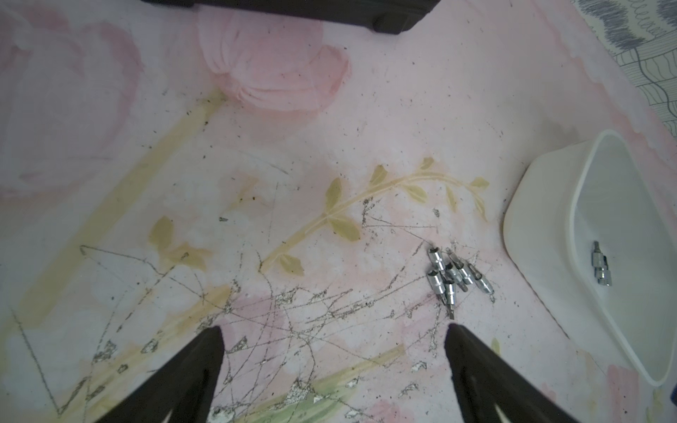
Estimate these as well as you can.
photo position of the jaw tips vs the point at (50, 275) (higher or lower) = lower
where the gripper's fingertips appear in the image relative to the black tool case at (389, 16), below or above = below
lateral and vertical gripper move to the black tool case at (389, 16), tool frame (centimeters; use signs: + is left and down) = [-4, -13]
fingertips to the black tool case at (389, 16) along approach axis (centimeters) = 17
